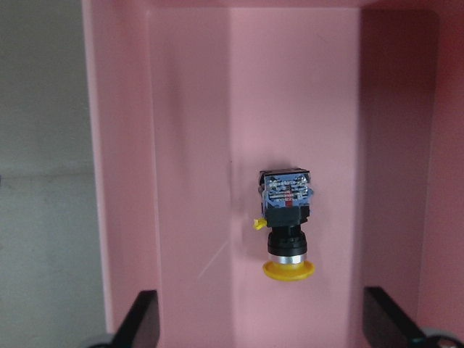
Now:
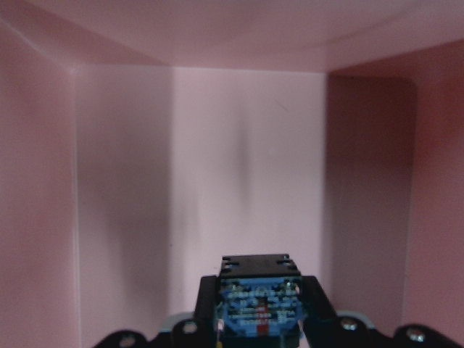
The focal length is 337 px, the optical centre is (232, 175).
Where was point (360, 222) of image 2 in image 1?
[392, 151]
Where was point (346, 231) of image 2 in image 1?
[378, 161]
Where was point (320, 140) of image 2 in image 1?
[349, 65]
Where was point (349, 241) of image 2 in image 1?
[381, 170]
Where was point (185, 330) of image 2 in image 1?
on the gripper
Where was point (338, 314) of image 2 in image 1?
on the gripper
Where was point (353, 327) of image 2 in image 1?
on the gripper
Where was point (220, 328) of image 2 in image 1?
moved
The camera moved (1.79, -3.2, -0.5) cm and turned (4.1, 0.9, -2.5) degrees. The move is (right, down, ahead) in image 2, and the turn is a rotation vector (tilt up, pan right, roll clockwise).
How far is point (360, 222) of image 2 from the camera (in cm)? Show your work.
Same point in image 1: (392, 151)
Lens distortion: small
Corrected for the turn = (392, 151) rotated by (-4.1, -0.9, 2.5) degrees = (386, 182)
Disparity in y = 182 - 222 = -40 px
Pixels from centre = 182 - 175 = 7 px
Depth = (focal length * move down - pixels from centre * move ahead) / disparity = (337 * (-3.2) - 7 * (-0.5)) / (-40) = (-1078.4 - (-3.5)) / (-40) = -1074.9 / (-40) = 26.9 cm
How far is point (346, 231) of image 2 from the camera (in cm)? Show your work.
Same point in image 1: (378, 161)
Lens distortion: small
Corrected for the turn = (378, 161) rotated by (-4.1, -0.9, 2.5) degrees = (372, 191)
Disparity in y = 191 - 231 = -40 px
Pixels from centre = 191 - 175 = 16 px
Depth = (focal length * move down - pixels from centre * move ahead) / disparity = (337 * (-3.2) - 16 * (-0.5)) / (-40) = (-1078.4 - (-8)) / (-40) = -1070.4 / (-40) = 26.8 cm
